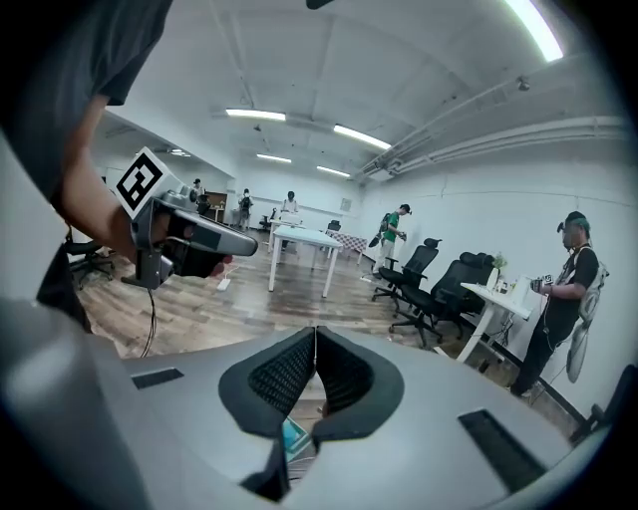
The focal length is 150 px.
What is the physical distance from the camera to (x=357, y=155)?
13.788ft

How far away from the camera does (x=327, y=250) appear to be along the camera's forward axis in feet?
15.924

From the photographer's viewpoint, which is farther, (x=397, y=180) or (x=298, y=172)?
(x=298, y=172)

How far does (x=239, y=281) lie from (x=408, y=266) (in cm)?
249.4

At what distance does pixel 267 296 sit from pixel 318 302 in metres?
0.614

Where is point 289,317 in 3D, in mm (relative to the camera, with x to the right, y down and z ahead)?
(-269, 635, 1401)

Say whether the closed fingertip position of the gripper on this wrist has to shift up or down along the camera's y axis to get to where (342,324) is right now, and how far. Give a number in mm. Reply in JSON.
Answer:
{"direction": "down", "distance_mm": 681}

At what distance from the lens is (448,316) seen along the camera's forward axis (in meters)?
1.134

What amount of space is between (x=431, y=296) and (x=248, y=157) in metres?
7.199

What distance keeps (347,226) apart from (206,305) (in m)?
5.968

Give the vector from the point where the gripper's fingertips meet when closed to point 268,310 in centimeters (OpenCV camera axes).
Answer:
(-48.2, 53.0, 132.3)

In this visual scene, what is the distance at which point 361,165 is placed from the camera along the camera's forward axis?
480.4cm

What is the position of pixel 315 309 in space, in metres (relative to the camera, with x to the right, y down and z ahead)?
(-0.016, 0.637, 1.632)

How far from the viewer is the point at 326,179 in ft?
19.258

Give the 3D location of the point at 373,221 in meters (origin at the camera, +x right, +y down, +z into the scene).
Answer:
(1.999, -1.110, 5.084)

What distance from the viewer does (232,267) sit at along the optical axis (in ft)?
7.108

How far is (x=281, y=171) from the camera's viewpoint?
5608 mm

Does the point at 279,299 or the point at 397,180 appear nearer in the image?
the point at 279,299

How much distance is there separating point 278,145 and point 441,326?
6.445m

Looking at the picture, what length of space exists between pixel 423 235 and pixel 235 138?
645.3 centimetres

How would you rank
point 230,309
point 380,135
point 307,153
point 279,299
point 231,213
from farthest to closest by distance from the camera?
1. point 231,213
2. point 307,153
3. point 380,135
4. point 279,299
5. point 230,309

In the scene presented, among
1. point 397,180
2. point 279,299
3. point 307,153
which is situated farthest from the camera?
point 307,153

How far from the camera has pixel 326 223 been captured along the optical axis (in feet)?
20.680

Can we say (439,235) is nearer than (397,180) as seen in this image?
Yes

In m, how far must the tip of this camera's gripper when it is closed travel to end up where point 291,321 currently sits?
1.401

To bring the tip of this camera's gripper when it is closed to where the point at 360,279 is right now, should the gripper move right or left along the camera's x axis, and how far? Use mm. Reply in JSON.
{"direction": "right", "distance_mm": 873}

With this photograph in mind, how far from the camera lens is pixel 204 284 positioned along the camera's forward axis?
59.85 inches
